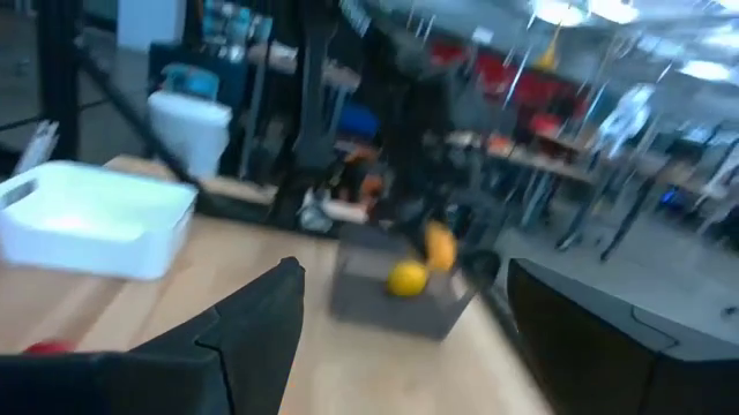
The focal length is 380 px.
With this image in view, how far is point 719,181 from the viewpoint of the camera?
3.94 m

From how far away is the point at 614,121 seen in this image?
3.46 meters

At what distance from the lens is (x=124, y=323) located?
15.79 inches

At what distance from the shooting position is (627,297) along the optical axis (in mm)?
3024

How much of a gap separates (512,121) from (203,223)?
3.54 m

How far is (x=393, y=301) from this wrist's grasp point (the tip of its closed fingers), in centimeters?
40.0

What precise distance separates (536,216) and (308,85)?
3898 millimetres

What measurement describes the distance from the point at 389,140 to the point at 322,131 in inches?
8.14

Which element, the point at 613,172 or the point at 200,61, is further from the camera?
the point at 613,172

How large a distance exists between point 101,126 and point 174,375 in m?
3.57

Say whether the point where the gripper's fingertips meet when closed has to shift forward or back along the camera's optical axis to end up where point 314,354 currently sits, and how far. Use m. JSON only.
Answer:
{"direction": "forward", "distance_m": 0.334}

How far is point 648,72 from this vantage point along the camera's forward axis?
3723 millimetres

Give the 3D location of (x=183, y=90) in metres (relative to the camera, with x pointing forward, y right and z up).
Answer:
(2.382, -1.212, 0.766)

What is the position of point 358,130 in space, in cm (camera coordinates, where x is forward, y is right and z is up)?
(380.4, -13.8, 80.3)

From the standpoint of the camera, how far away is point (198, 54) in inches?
93.97

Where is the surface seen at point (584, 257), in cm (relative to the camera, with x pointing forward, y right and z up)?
(359.4, 205.4, -46.2)

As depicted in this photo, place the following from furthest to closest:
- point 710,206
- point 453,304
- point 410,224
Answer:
1. point 710,206
2. point 453,304
3. point 410,224

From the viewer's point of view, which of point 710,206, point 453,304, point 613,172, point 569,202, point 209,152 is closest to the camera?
point 453,304

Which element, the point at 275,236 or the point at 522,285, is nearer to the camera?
the point at 522,285

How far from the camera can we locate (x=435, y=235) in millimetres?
493

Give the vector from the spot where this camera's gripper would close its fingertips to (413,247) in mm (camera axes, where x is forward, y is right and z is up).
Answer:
(377, 44, -30)

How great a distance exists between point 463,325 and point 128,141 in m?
3.04

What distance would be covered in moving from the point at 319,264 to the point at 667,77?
4.56 m

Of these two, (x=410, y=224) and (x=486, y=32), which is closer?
(x=410, y=224)

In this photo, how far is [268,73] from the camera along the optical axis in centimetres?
264.9

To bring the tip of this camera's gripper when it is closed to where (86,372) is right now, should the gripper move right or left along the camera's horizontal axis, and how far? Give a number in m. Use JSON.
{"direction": "left", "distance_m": 0.037}

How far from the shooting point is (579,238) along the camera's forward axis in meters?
3.94
